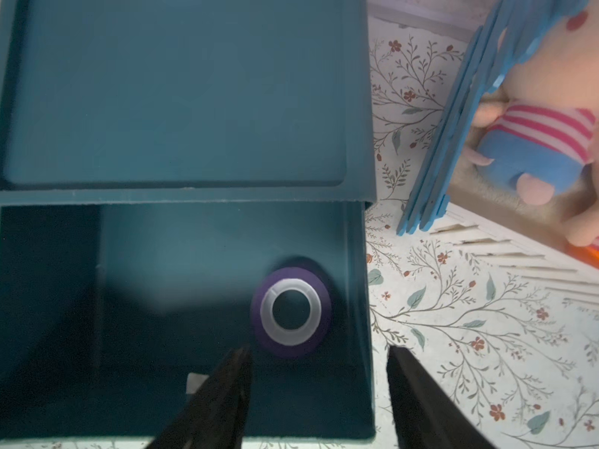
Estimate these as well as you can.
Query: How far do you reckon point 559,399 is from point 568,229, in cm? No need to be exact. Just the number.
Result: 21
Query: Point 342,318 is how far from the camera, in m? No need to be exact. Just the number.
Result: 0.18
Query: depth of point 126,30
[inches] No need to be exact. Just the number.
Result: 5
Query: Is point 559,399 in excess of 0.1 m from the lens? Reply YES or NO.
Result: YES.
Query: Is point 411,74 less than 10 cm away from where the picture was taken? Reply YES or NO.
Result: NO.
